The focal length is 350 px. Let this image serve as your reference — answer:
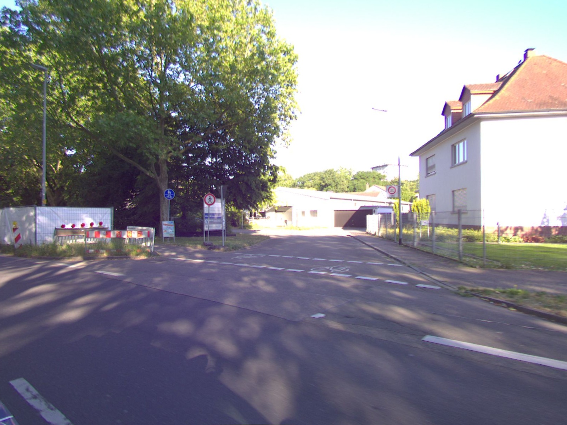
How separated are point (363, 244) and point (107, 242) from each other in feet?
40.9

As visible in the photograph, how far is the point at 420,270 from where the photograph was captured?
9658 millimetres

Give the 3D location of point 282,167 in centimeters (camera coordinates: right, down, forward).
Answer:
(-13, -340, 2775)

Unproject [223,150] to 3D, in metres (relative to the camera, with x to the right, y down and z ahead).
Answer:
(-4.28, -4.26, 24.61)

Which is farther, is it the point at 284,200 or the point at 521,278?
the point at 284,200

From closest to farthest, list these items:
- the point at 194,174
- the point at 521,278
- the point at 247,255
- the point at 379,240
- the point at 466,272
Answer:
the point at 521,278 < the point at 466,272 < the point at 247,255 < the point at 379,240 < the point at 194,174

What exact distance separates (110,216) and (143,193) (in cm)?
892

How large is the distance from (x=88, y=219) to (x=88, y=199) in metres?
14.1

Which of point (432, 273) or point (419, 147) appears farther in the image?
point (419, 147)

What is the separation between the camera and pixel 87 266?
10655 mm

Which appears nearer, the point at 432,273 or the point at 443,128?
the point at 432,273

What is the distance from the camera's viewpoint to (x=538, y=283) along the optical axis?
24.6 ft

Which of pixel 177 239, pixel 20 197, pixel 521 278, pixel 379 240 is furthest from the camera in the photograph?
pixel 20 197

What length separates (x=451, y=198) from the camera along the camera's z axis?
25.4 m

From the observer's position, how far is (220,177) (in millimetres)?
26040

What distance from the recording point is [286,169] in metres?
27.6

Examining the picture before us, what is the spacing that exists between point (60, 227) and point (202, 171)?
44.9 feet

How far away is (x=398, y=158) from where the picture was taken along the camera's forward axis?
1793cm

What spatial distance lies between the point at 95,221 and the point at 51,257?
153 inches

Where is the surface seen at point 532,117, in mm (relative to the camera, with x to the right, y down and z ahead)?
(13761, -5136, 20707)

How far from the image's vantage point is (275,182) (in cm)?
2742

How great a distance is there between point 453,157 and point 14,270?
2550 centimetres

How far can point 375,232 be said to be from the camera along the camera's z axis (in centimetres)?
2635
